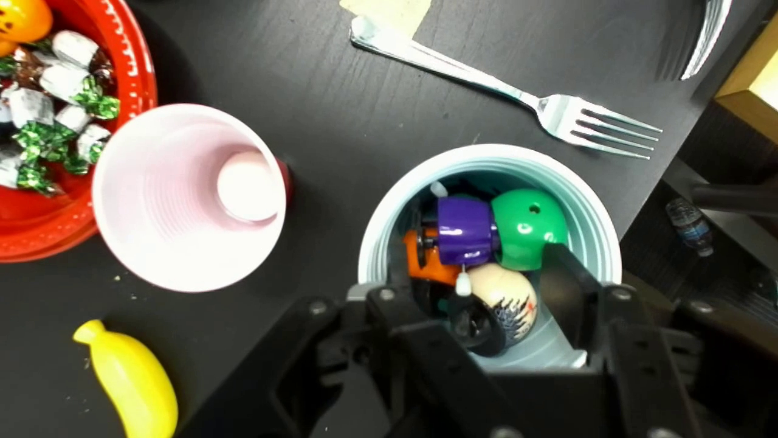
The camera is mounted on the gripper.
Nudge the green ball a little rightward in the picture: are the yellow banana and the green ball then further apart or closer together?
=> further apart
Would it be wrong to deny that the green ball is to the right of the yellow banana, from the camera's perspective?
=> yes
Reading the picture upward from its lower edge, which comes last, the green ball or the yellow banana?
=> the green ball
When rendering a z-buffer whose values increase with distance from the camera, which has the smaller value, the yellow banana or the green ball?
=> the green ball
